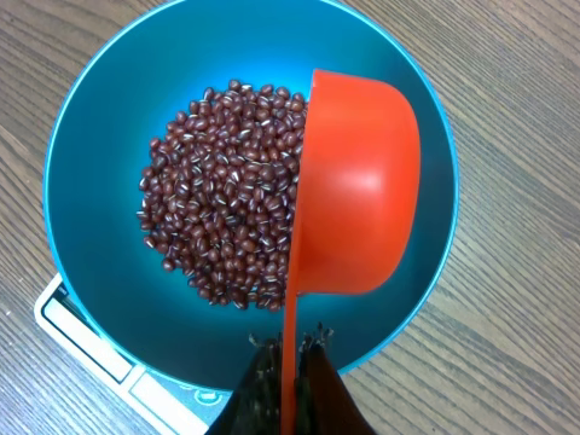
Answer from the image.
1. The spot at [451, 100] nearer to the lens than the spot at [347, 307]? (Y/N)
N
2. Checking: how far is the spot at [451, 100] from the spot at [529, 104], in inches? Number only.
2.1
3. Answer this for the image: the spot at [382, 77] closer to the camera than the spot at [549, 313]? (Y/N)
Y
